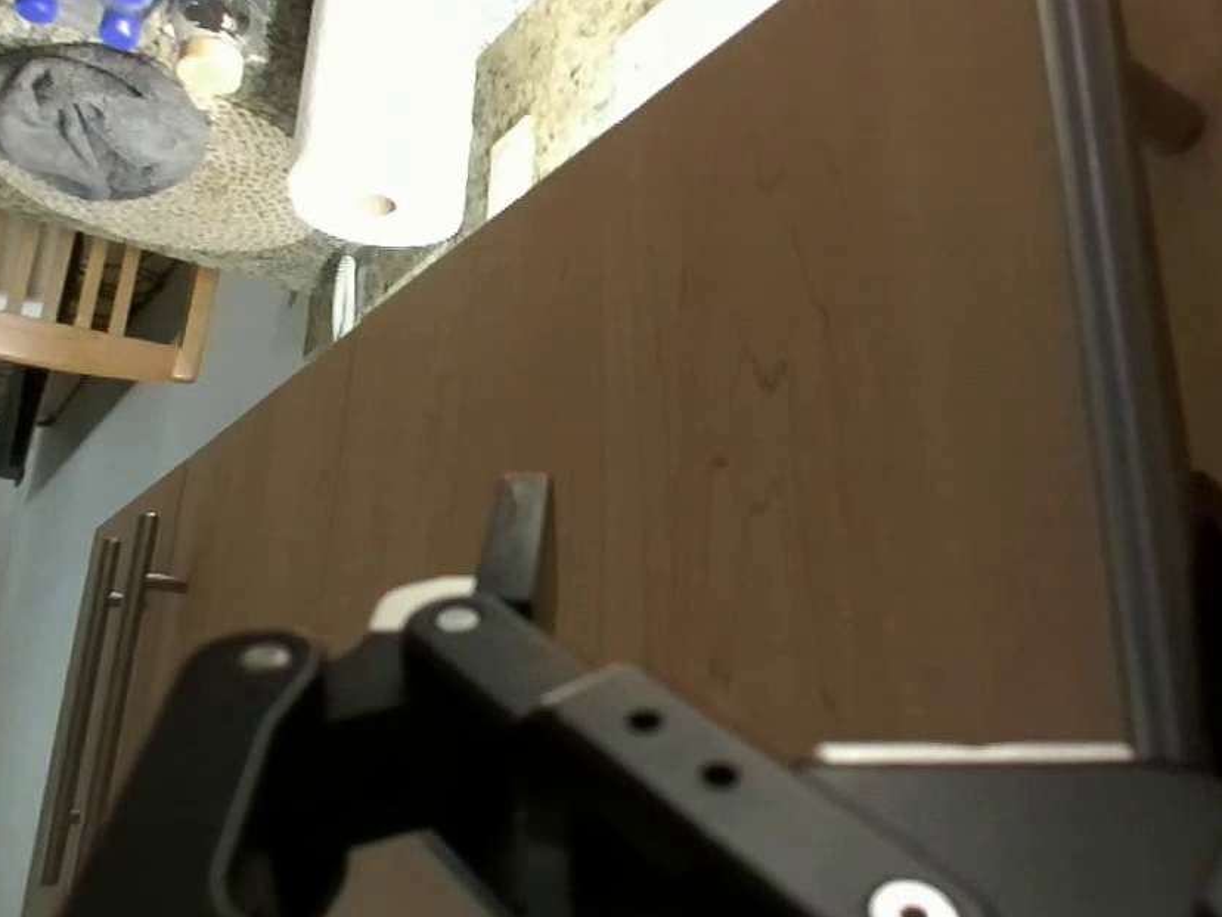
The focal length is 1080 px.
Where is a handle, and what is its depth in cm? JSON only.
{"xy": [92, 626], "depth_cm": 69.8}
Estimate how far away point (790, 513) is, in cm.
23.4
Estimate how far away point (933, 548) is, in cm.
20.1
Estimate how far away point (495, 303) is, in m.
0.376
